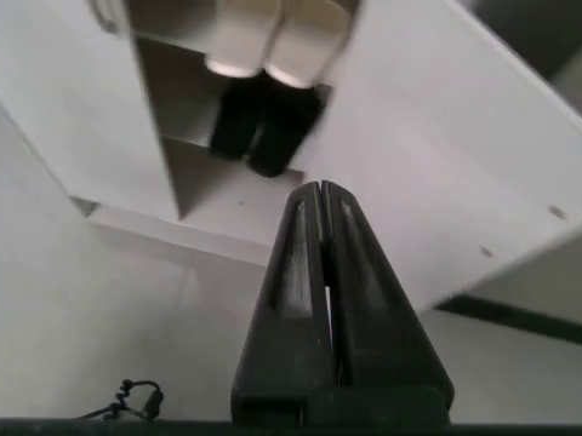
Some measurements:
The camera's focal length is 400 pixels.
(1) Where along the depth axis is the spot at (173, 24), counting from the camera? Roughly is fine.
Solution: approximately 536 millimetres
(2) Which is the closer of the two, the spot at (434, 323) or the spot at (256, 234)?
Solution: the spot at (256, 234)
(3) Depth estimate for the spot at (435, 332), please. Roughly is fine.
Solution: approximately 1121 millimetres
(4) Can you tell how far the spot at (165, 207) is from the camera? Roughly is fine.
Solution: approximately 857 millimetres
